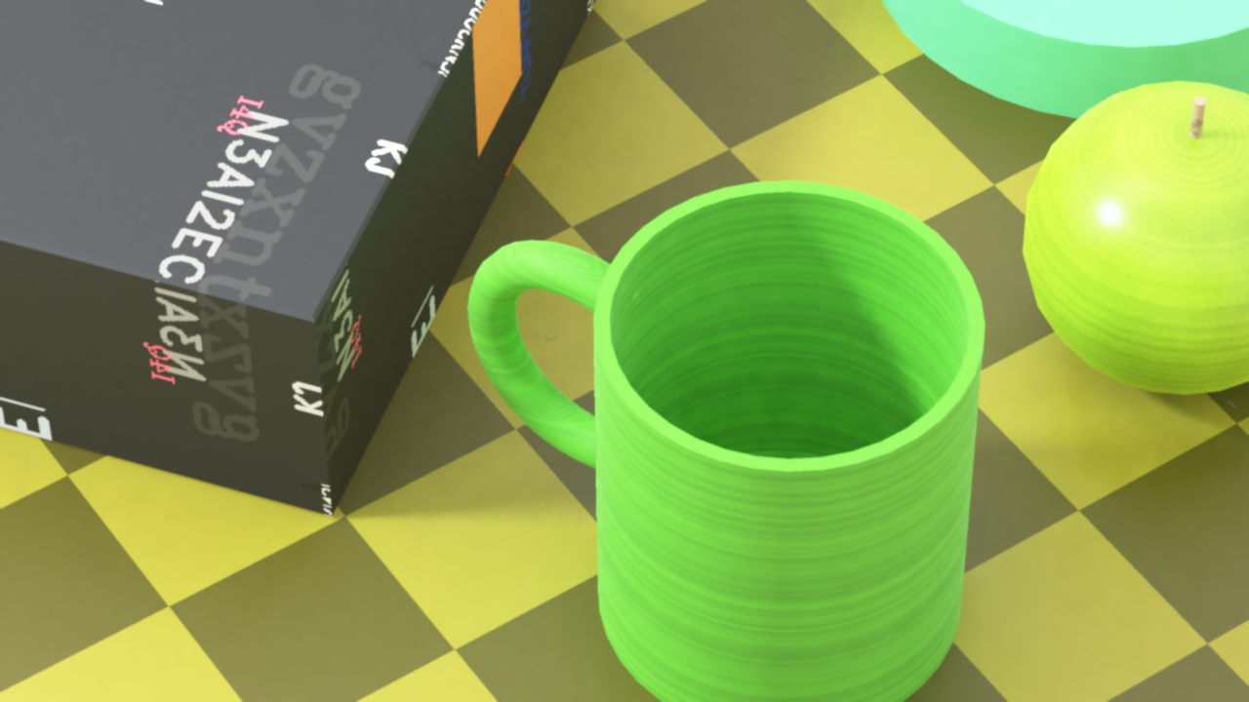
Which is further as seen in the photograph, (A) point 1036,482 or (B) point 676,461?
(A) point 1036,482

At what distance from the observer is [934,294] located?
0.86 metres

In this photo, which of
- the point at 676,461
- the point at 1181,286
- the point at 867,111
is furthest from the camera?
the point at 867,111

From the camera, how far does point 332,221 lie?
2.910ft

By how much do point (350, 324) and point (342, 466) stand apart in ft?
0.12

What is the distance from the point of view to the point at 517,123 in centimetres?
98.0

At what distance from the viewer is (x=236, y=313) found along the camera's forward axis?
876 mm

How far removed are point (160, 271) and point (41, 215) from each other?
1.18 inches

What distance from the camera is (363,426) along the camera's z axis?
0.92 meters

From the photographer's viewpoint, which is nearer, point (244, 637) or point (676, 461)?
point (676, 461)

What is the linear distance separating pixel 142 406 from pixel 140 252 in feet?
0.14

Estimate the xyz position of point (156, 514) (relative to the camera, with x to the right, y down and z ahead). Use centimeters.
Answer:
(-9.9, 3.5, 91.7)

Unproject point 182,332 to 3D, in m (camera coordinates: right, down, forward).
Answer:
(-0.090, -0.004, 0.887)

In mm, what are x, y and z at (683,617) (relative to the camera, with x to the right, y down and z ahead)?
(12, 53, 858)

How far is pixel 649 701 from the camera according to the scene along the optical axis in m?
0.88

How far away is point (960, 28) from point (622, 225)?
92mm

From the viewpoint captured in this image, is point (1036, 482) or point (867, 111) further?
point (867, 111)

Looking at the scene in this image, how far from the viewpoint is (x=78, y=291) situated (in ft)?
2.92

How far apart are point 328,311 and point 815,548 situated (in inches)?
4.54

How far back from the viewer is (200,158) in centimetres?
89.9

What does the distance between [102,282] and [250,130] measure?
47mm

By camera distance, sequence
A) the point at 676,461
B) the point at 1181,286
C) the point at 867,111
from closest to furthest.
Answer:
the point at 676,461
the point at 1181,286
the point at 867,111

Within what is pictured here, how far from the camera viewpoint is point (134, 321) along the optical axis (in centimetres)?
89.0
